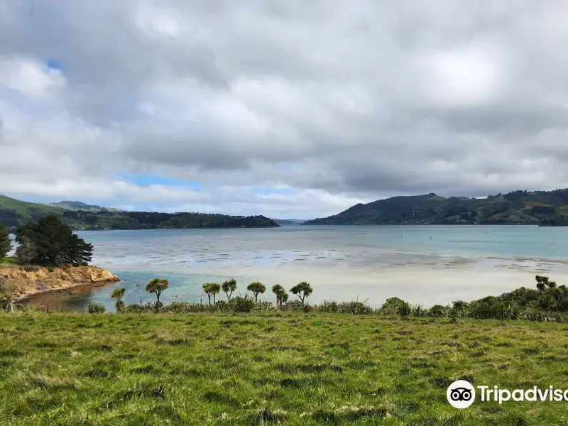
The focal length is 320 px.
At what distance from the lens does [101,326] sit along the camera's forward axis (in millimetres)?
20943

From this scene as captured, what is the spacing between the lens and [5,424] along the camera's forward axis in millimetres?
6613

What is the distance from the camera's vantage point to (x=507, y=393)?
9.45 meters

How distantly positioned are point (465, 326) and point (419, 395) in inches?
701

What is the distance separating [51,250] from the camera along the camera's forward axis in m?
78.3

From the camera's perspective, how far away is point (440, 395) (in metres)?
9.37

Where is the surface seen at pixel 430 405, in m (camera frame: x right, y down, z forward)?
(3.95, 5.19, 8.68)

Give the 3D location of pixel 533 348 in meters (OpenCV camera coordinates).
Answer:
(11.87, 6.45, 15.27)

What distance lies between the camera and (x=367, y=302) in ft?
159

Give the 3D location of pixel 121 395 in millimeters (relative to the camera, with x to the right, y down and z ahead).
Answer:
(-4128, 4629, 8235)

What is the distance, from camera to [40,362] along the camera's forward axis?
10858 mm

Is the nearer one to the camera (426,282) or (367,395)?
(367,395)

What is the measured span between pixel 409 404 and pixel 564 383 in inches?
220

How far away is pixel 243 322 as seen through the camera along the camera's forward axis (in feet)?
78.3

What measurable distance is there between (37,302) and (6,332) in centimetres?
5077

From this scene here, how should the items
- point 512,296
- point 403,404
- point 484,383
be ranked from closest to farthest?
point 403,404, point 484,383, point 512,296

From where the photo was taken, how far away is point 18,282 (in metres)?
64.4

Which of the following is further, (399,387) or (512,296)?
(512,296)

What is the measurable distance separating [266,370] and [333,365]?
2.56 meters

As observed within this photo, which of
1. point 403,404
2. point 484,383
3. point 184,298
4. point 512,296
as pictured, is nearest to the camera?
point 403,404

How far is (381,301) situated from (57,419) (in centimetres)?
4756

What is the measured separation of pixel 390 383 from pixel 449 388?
1745 millimetres

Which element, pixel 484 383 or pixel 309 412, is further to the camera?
pixel 484 383
